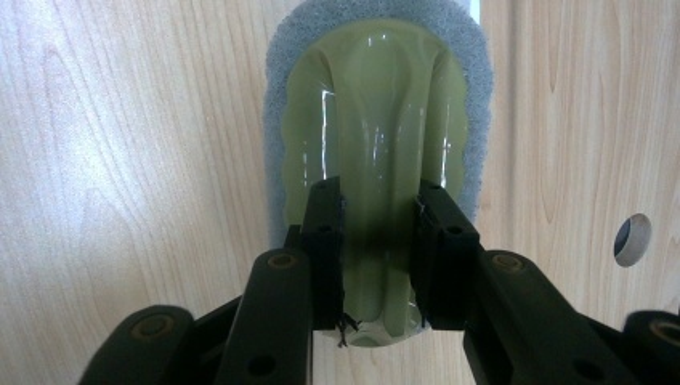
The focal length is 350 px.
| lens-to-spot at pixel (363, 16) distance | 4 inches |
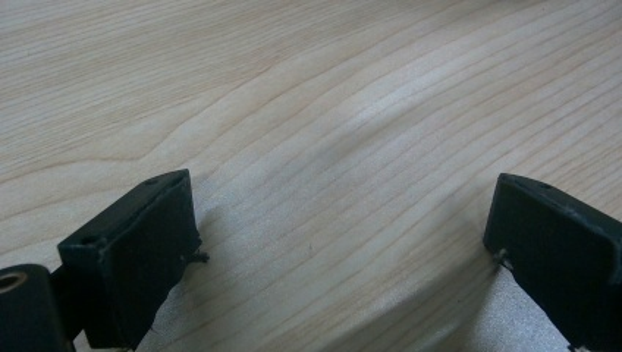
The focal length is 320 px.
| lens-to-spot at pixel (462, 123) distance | 5 inches |
